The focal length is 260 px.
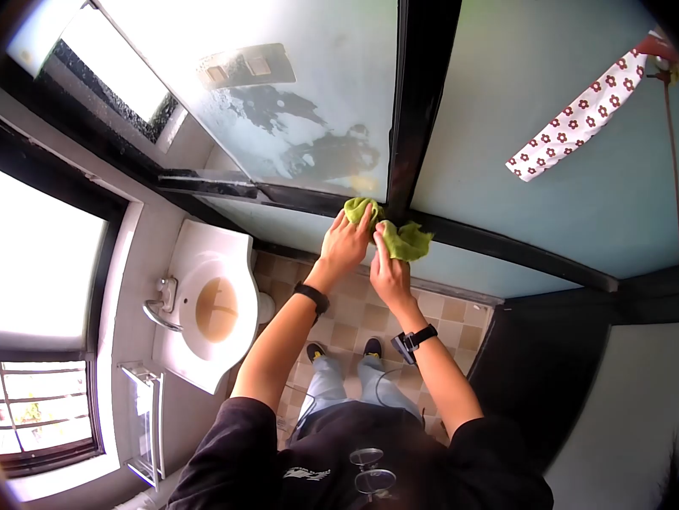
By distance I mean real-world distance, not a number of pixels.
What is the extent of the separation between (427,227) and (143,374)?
3.538 ft

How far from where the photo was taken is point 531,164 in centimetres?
25.0

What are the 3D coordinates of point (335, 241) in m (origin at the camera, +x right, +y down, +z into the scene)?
(-0.009, -0.028, 0.523)

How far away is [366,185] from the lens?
1.672 feet

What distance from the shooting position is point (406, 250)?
481mm

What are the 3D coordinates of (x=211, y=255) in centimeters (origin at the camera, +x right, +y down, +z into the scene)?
(-48.1, 0.0, 90.0)

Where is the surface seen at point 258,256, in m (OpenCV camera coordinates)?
(-0.515, 0.009, 1.603)

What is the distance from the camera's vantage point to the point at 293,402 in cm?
140.0

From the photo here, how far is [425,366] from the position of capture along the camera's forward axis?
434mm

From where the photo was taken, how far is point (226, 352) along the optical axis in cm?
87.3

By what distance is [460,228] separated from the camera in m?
0.532

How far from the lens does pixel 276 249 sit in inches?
60.19

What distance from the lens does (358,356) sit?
4.577 ft

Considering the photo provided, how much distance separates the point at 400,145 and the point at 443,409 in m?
0.428
